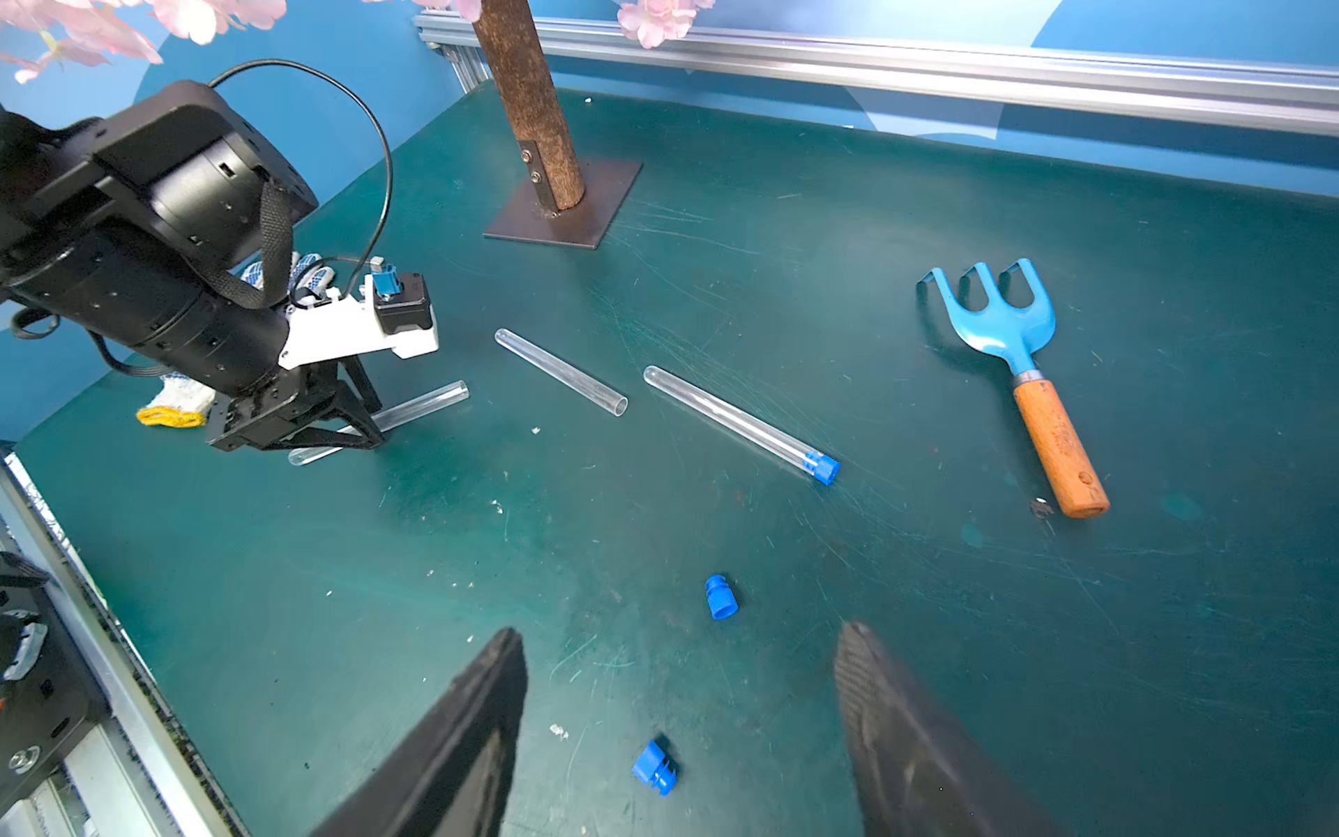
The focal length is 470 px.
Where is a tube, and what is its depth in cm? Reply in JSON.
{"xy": [811, 460], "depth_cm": 31.9}
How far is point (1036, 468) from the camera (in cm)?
30.1
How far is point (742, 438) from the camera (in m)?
0.346
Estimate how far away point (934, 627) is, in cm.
26.3
